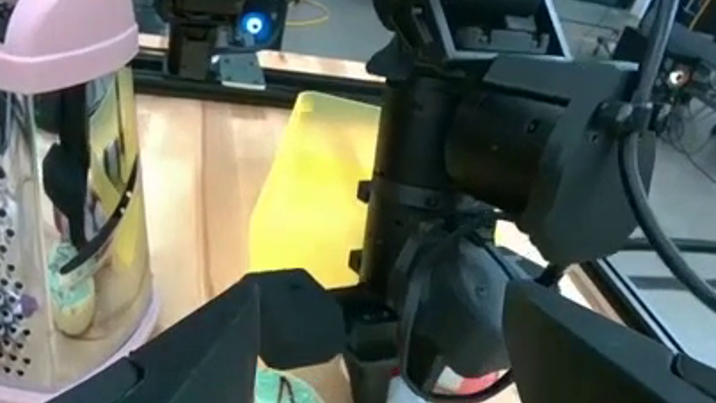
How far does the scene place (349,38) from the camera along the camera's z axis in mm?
3533

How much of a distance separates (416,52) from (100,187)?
0.525 feet

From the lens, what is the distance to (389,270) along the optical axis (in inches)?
11.59

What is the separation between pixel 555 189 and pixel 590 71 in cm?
4.4

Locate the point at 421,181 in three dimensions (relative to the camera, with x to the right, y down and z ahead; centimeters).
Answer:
(3.0, -0.9, 27.9)

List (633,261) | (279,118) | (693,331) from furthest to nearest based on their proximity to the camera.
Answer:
1. (633,261)
2. (693,331)
3. (279,118)

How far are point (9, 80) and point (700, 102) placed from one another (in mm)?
3901

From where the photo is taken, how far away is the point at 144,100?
0.635 metres

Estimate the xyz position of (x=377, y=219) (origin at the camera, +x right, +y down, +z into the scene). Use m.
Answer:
(0.010, 0.009, 0.296)

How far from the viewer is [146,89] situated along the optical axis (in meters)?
0.644

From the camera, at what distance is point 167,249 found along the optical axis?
44.7 cm

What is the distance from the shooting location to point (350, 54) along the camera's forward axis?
333.6cm

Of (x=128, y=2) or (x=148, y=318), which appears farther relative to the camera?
(x=148, y=318)

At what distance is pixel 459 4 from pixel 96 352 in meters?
0.254

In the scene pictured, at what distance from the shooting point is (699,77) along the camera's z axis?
11.180 feet

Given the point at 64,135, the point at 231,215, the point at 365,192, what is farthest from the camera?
the point at 231,215

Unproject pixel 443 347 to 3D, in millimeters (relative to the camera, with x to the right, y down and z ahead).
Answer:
(40, 69, 274)

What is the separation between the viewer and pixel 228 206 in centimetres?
51.2

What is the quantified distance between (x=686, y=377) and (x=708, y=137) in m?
3.814

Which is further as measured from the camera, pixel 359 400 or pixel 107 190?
pixel 359 400

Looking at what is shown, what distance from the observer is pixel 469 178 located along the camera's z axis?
246 millimetres

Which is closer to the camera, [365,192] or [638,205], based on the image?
[638,205]

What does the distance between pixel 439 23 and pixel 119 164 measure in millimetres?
166
